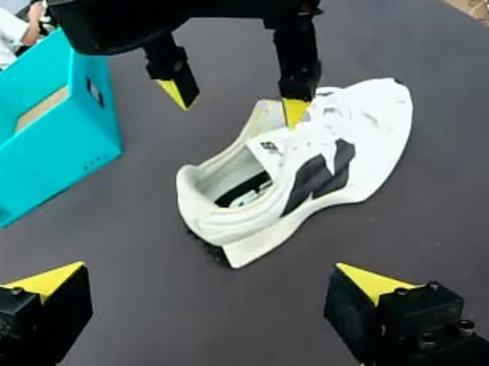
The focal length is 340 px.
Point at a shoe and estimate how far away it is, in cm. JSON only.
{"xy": [294, 167], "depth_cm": 28.7}
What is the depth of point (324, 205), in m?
0.334
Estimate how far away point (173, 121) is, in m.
0.538
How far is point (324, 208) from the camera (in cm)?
34.9
